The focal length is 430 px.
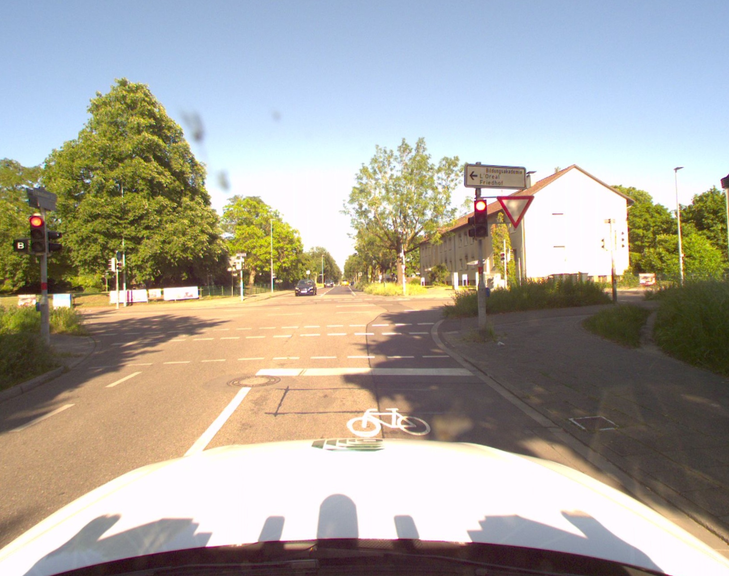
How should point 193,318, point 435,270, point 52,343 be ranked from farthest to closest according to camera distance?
point 435,270 > point 193,318 > point 52,343

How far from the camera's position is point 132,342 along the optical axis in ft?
37.3

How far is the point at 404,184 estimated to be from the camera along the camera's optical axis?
33.2 metres

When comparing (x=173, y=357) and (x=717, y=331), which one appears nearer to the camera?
(x=717, y=331)

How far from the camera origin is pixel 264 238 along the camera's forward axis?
2093 inches

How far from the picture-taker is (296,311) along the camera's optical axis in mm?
19969

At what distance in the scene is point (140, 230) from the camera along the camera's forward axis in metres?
29.5

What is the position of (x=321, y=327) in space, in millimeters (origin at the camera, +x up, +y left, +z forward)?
(-1147, 1318, 12828)

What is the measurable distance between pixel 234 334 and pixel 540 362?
8054mm

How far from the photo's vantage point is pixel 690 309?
7397mm

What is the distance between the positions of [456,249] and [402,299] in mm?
29457

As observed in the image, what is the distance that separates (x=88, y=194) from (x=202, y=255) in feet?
27.9

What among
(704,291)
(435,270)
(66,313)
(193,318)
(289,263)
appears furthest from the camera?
(289,263)

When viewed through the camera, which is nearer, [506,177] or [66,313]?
[506,177]

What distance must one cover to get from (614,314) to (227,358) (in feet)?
27.9

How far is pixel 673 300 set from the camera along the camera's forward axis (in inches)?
313

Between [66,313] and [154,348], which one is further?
[66,313]

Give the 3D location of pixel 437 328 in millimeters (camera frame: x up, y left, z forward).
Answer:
(-1096, -1986, 12209)

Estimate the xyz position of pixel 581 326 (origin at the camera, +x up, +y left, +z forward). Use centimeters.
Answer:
(-85, -482, 1004)

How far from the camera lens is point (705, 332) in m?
6.78

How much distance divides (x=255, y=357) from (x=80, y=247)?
26160 millimetres

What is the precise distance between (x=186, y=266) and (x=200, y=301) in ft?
9.33

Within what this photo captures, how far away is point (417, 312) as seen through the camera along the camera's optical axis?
57.1ft
